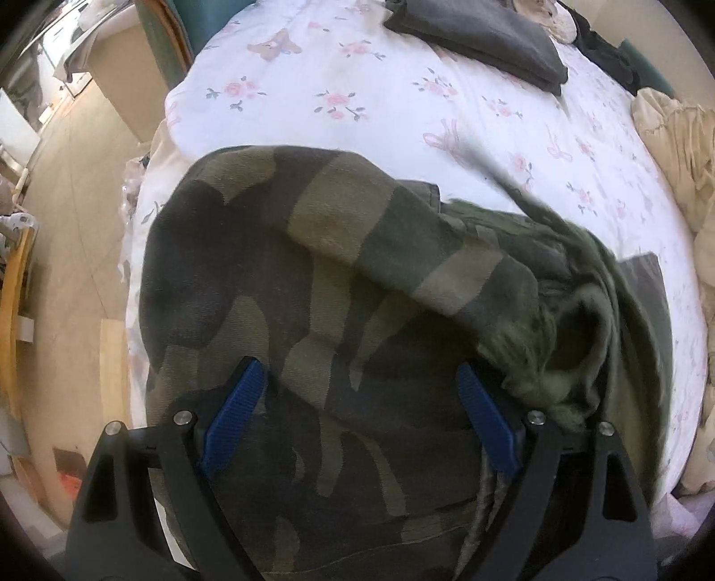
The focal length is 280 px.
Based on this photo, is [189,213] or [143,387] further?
[143,387]

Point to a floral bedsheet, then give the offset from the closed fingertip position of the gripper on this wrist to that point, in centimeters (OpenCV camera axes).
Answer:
(357,90), offset (0.0, -21.8, 7.6)

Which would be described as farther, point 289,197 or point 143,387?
point 143,387

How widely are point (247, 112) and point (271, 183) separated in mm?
145

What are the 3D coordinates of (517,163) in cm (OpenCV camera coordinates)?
(15.2, -12.0, 21.2)

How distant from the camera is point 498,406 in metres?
0.075

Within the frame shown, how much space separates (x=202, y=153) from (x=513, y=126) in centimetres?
30.0

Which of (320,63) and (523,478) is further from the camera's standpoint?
(320,63)

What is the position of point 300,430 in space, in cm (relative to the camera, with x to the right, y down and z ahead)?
(-2.6, 6.5, 11.1)

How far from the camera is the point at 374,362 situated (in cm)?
11.5

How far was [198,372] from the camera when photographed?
9.7 centimetres

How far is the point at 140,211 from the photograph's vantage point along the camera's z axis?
156 millimetres

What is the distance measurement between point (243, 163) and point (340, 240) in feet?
0.171

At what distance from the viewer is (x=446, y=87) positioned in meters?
0.224

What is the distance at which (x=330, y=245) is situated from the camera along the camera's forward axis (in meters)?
0.095

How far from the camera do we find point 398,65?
0.731 feet

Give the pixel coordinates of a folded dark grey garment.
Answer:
(483, 31)

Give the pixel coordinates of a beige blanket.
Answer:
[674, 148]

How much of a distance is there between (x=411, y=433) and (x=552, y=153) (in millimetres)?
314

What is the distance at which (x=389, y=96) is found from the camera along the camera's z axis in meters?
0.209

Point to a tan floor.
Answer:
(67, 223)
